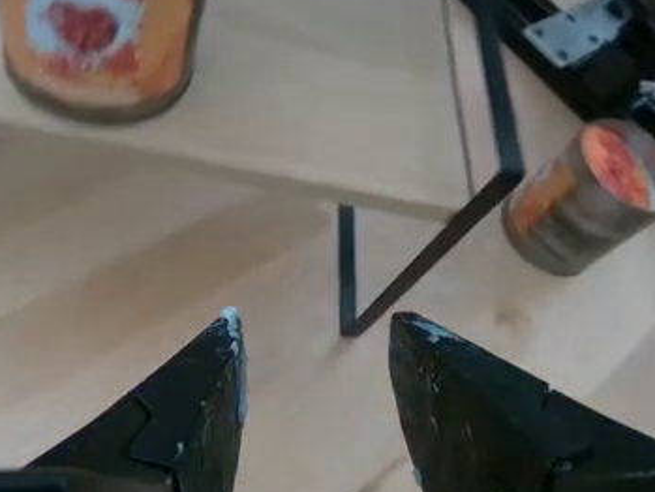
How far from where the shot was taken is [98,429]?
0.064m

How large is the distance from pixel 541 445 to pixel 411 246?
1.263ft

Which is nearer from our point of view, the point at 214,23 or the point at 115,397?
the point at 214,23

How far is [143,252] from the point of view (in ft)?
1.223

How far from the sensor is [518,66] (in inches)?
23.34

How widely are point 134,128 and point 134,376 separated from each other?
16.1cm

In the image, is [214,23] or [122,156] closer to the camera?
[122,156]

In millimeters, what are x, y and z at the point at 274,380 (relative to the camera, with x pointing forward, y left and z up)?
(364, 32, -80)

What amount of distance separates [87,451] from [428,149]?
0.802 feet

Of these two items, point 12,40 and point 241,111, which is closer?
point 12,40

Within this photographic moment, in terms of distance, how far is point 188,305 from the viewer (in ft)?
1.204

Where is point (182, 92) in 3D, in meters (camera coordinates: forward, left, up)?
(0.247, 0.061, 0.064)

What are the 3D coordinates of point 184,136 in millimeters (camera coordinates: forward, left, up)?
(240, 58, 44)

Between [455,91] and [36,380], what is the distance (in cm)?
26.8

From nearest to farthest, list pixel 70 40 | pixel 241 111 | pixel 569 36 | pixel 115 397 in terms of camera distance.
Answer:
1. pixel 70 40
2. pixel 241 111
3. pixel 115 397
4. pixel 569 36

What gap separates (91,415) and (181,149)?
0.168 metres

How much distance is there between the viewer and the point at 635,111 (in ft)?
1.957

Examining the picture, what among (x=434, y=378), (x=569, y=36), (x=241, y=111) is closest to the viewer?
(x=434, y=378)

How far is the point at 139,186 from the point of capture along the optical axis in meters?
0.394

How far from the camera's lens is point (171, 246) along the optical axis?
0.382 meters

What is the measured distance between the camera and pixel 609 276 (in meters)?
0.500

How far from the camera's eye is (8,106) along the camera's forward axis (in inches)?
8.60

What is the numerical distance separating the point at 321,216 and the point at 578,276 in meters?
0.207
